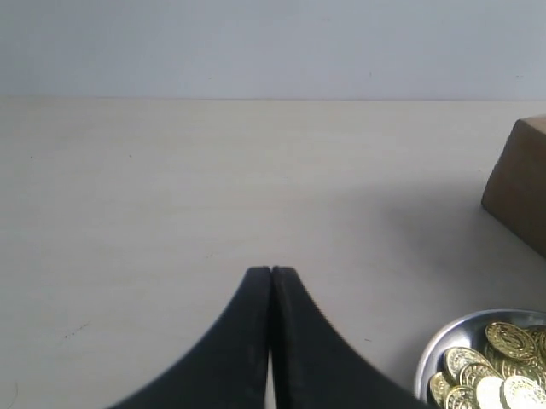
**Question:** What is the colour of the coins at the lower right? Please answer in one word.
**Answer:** Gold

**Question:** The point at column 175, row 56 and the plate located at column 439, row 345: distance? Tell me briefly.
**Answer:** 50.9 centimeters

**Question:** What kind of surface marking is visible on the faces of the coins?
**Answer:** Raised, embossed designs

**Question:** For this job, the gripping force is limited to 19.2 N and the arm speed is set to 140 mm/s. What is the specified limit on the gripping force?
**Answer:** 19.2 N

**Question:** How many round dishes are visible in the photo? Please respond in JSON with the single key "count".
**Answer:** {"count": 1}

